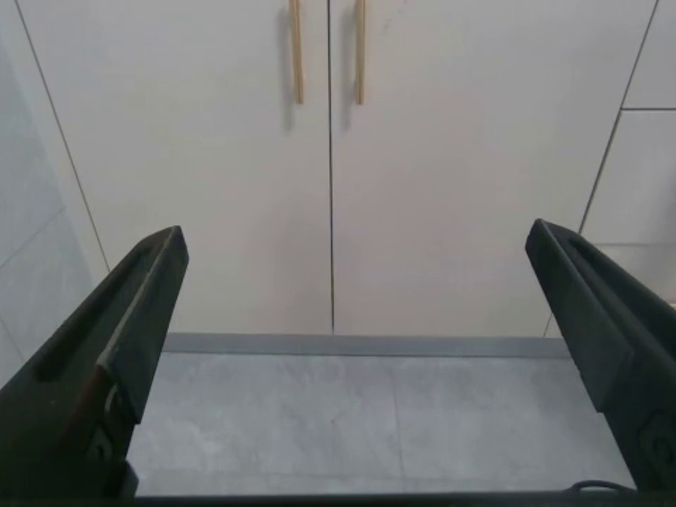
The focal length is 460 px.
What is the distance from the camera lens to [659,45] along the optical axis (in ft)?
2.002

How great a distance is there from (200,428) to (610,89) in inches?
34.40

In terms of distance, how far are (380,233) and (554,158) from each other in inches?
11.20

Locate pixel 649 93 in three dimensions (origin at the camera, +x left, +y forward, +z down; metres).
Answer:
(-0.429, 0.645, -0.220)

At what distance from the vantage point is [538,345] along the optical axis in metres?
0.974

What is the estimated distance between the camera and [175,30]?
0.588 meters

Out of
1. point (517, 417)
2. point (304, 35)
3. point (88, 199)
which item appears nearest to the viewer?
point (304, 35)

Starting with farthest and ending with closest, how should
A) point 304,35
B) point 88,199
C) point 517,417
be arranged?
point 517,417, point 88,199, point 304,35

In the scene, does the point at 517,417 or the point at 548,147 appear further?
the point at 517,417

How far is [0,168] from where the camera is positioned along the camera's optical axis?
59.3 cm

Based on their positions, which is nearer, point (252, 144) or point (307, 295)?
point (252, 144)

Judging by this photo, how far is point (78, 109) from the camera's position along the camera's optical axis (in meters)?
0.643

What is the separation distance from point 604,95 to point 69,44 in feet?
2.380

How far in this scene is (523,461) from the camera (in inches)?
32.07

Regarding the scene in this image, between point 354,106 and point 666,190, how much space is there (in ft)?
1.683

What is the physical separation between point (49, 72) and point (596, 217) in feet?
2.777

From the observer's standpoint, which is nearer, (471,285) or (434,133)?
(434,133)

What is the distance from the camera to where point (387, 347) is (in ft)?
3.244

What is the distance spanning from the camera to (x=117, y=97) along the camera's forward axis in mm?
636

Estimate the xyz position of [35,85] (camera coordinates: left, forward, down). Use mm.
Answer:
(420, 624, -233)

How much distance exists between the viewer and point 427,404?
2.968ft

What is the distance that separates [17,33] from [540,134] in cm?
72.4

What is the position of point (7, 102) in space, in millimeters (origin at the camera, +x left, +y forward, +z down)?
(443, 601, -203)
